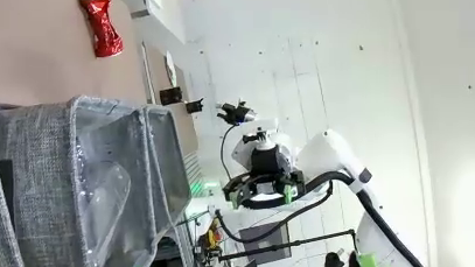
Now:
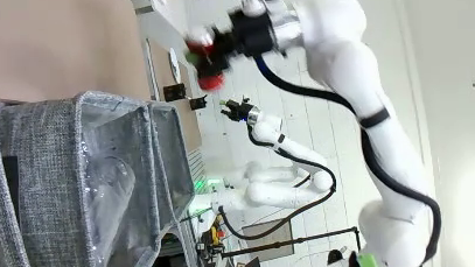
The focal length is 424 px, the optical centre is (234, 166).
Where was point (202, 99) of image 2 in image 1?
[198, 103]
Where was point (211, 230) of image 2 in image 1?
[208, 233]
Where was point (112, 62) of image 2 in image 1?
[108, 66]
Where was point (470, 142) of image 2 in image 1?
[467, 144]
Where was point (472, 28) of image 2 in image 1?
[467, 30]
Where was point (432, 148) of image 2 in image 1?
[428, 150]
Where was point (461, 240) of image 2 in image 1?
[458, 242]
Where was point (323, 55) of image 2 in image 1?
moved
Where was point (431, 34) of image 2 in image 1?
[427, 36]
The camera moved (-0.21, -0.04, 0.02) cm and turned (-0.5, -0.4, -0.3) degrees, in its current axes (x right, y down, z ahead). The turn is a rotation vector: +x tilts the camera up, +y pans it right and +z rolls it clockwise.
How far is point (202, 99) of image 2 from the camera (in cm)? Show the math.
In image 1: (198, 103)
Lens distortion: small
Without the rotation = (198, 103) rotated by (0.5, 0.4, 0.3) degrees = (201, 99)
Parallax in x = 201 - 202 = -1 px, too small to triangulate
Depth by eye: about 275.4 cm
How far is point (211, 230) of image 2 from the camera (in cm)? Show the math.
In image 1: (208, 233)
Lens distortion: small
Without the rotation = (208, 233) rotated by (0.5, 0.4, 0.3) degrees = (211, 229)
Parallax in y = 229 - 230 = -1 px, too small to triangulate
Depth by eye: about 218.7 cm
